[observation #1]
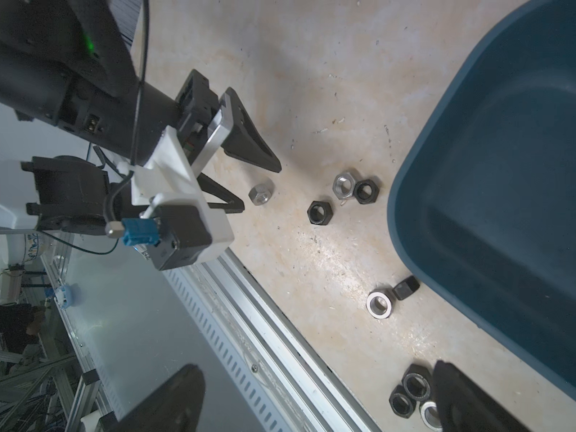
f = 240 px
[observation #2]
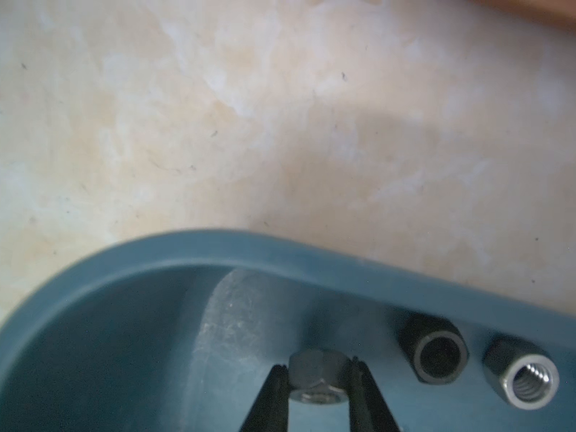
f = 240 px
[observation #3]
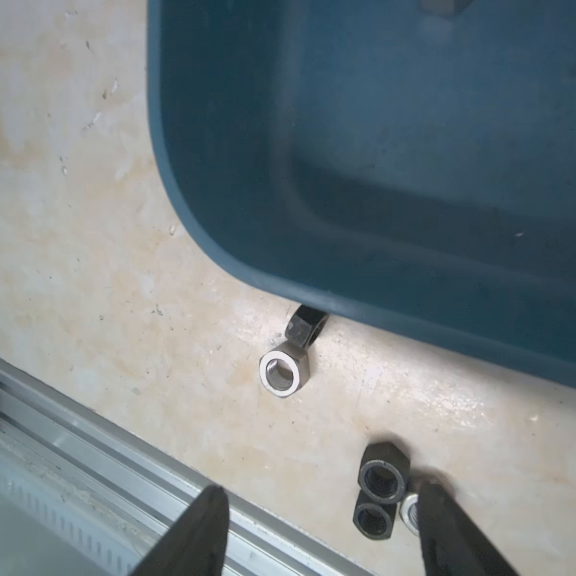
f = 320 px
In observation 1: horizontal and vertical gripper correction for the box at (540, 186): 6.3 inches to the right, then 1.4 inches up.
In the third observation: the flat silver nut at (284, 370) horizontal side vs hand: Left.
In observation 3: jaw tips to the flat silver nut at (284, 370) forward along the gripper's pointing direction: 3.3 inches.
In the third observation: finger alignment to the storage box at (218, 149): 1.6 inches to the left, then 3.3 inches up.
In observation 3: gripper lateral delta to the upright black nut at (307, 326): 0.4 inches to the left.
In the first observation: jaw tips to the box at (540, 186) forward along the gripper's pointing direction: 4.3 inches.
